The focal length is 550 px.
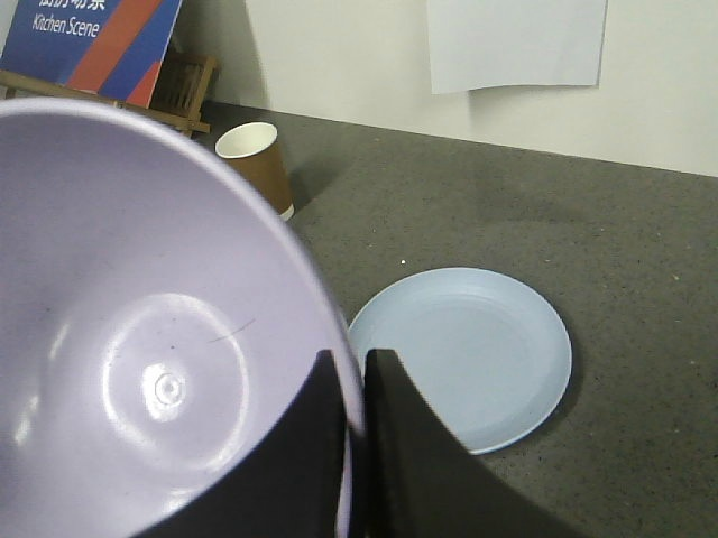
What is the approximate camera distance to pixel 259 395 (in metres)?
0.158

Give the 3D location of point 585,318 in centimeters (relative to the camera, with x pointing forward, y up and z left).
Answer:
(57.4, -7.2, -23.6)

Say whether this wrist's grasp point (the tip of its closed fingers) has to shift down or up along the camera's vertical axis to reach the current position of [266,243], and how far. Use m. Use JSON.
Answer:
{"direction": "up", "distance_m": 0.032}

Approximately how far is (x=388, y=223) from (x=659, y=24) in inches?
15.43

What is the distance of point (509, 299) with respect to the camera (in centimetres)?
59.1

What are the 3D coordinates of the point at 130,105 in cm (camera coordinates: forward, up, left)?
(93.8, 24.3, 38.0)

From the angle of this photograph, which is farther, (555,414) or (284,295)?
(555,414)

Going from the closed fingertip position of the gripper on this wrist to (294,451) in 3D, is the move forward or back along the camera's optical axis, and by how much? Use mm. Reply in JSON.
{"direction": "back", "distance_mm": 44}

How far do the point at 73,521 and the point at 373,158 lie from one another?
0.786 metres

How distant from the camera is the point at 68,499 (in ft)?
0.510

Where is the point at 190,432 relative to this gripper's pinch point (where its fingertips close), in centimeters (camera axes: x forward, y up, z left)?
(4.2, -2.3, 4.9)

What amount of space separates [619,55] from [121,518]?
0.712m

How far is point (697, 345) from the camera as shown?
525 millimetres

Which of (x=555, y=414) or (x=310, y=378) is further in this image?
(x=555, y=414)

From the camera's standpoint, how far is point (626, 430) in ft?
1.568

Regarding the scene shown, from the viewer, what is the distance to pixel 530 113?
0.789 metres

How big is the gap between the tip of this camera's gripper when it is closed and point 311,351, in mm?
28

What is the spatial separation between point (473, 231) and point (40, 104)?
25.03 inches

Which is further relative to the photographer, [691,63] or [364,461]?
[691,63]

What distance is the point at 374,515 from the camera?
93 mm

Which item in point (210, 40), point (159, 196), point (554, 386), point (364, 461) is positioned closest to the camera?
point (364, 461)

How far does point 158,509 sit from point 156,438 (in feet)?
0.063

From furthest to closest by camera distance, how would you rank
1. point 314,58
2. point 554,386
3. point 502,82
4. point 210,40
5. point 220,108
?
point 220,108, point 210,40, point 314,58, point 502,82, point 554,386

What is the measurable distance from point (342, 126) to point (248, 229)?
88.8 centimetres

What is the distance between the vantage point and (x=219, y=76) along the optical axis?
1.139 meters

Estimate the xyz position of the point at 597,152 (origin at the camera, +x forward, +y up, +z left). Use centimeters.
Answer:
(76.7, 13.4, -33.2)

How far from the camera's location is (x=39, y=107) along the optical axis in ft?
0.387
